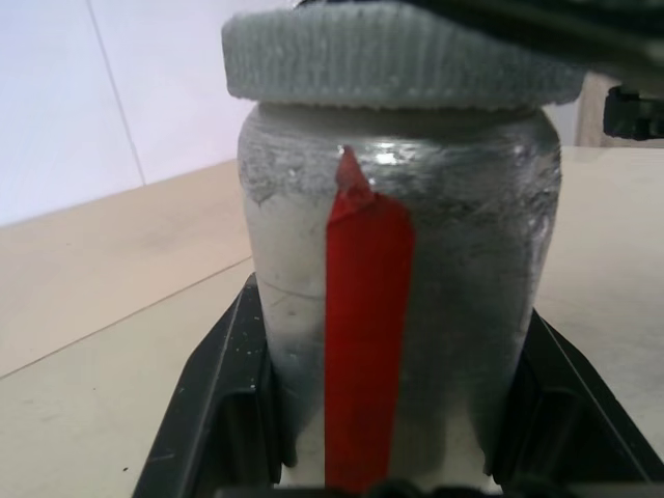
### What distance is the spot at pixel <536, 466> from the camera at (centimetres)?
approx. 6.3 cm

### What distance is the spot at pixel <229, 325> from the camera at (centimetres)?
approx. 7.0 cm

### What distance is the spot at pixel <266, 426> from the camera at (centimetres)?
approx. 6.2 cm

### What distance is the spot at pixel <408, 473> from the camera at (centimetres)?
approx. 6.3 cm

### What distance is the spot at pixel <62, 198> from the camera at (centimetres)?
approx. 54.4 cm

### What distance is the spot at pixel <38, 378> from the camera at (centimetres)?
approx. 22.8 cm

